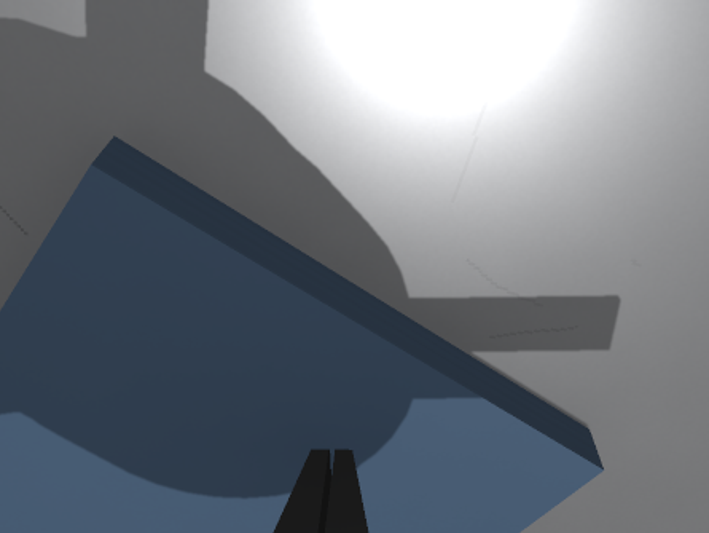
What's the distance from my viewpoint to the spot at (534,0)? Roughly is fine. 3 inches
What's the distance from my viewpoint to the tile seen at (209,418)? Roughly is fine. 5 inches
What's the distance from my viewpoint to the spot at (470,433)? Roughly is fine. 5 inches
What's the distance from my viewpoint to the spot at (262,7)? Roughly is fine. 3 inches
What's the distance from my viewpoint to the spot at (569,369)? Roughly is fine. 5 inches
